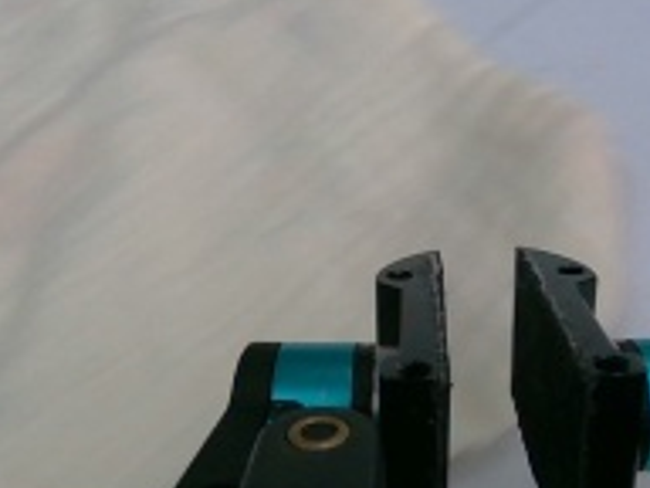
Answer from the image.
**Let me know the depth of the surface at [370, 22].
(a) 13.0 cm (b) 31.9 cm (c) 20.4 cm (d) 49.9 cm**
c

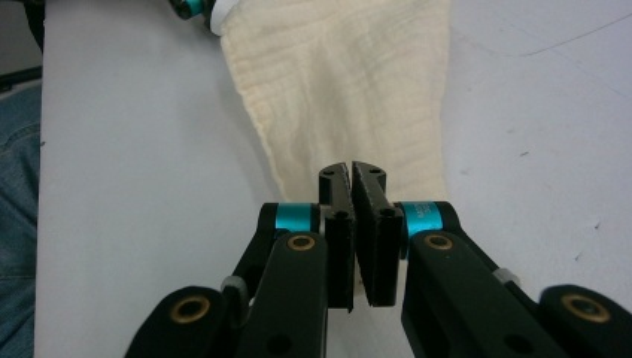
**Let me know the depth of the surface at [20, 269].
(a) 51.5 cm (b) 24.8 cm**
b

